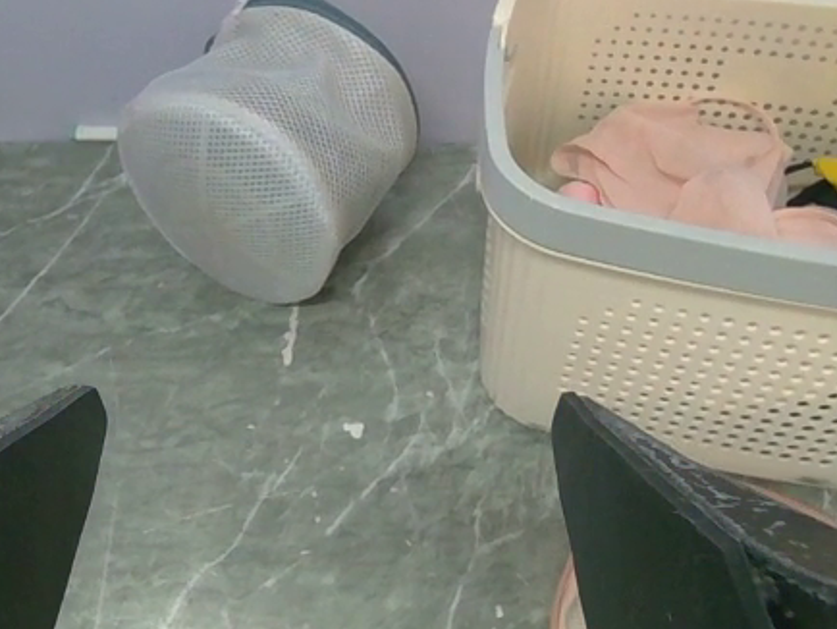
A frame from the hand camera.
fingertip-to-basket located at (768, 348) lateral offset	Right by 19.2 centimeters
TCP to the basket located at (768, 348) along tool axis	14.7 centimeters
